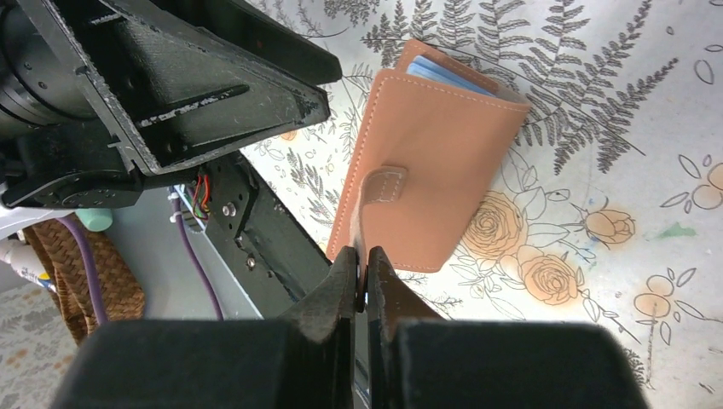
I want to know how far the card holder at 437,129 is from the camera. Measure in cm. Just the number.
16.1
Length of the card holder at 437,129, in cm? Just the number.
10.3
